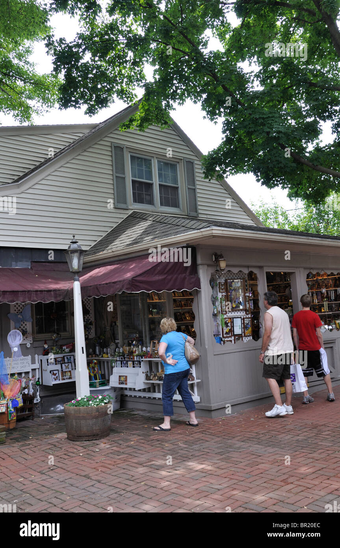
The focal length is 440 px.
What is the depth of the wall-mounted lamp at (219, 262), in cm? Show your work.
Endpoints: (214, 252), (223, 271)
Real size ≈ 39.4 cm
Apparent size = √((223 - 214)² + (271 - 252)²) = 21 px
Depth = focal length × real size / apparent size = 440 × 39.4 / 21 = 825.5 cm
